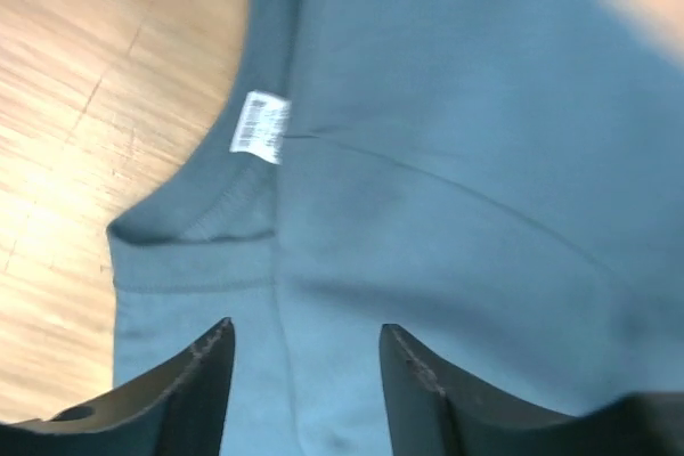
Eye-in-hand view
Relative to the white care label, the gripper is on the right.
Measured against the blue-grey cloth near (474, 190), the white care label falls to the left in the image.
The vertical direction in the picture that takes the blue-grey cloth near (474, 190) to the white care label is up.
